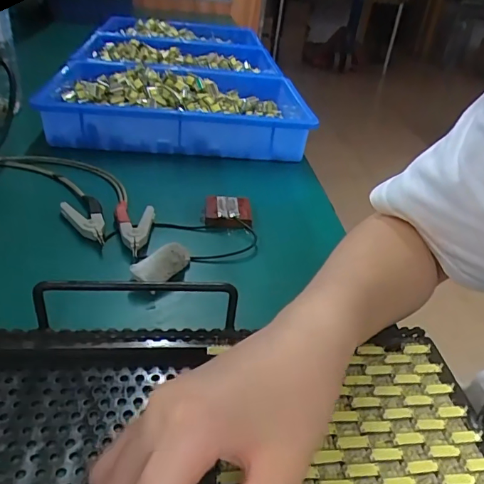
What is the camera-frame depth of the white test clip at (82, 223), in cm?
44.7
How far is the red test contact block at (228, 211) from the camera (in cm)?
48.6
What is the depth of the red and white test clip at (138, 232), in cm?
43.7
